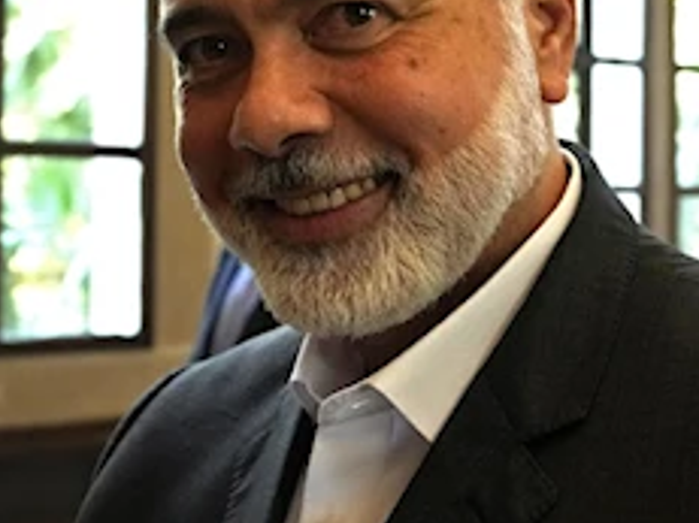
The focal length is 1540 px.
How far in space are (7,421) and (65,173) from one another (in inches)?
31.3

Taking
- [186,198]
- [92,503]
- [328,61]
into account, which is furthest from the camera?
[186,198]

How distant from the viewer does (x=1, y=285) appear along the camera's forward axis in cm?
465

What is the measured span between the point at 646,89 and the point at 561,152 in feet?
17.1

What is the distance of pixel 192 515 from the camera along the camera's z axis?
140 cm

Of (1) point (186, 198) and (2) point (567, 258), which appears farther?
(1) point (186, 198)

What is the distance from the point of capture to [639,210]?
252 inches

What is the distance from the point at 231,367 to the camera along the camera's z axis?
159 centimetres

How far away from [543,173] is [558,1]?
0.16 metres

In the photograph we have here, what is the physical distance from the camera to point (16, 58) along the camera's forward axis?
15.4ft

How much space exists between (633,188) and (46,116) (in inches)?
106

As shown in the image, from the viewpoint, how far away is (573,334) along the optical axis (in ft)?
3.84

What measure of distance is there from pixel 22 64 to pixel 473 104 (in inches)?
143

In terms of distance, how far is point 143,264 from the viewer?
4862 millimetres

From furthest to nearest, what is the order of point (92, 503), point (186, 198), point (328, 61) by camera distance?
point (186, 198) > point (92, 503) > point (328, 61)

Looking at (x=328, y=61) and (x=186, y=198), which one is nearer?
(x=328, y=61)

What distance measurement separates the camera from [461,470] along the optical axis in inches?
44.2

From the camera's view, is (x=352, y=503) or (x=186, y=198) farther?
(x=186, y=198)

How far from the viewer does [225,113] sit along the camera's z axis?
1264mm

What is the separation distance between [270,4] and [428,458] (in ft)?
1.23

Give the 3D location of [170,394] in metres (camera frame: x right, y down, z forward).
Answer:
(-0.18, 0.14, 1.61)

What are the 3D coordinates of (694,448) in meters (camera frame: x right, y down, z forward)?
(0.24, 0.13, 1.08)

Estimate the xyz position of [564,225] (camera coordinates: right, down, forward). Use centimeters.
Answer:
(18, -3, 128)
